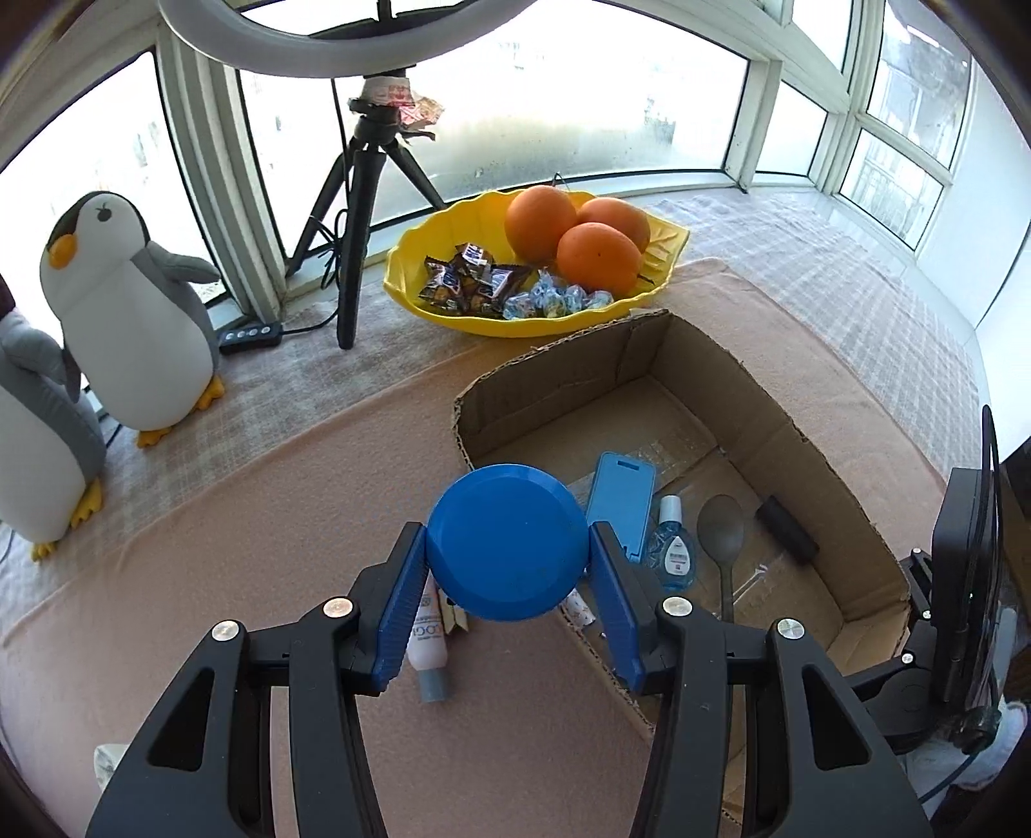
the blue disc at pixel <506, 545> measured width (centimetres): 4.6
range to the brown cardboard box at pixel <642, 385> (centimetres): 27.3
the small blue bottle at pixel <671, 554> vs the blue disc at pixel <506, 545> nearer camera: blue disc
